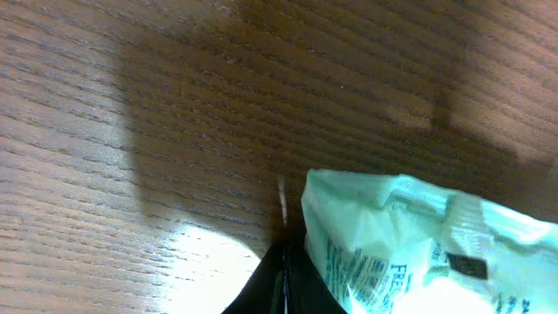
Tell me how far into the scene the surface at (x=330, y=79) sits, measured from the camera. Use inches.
2.9in
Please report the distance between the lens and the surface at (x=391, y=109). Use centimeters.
7.9cm
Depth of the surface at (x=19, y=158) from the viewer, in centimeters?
7.1cm
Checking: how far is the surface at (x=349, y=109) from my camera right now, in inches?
3.0in
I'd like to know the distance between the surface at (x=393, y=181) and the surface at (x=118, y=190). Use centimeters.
8.0cm
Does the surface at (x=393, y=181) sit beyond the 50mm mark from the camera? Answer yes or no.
Yes
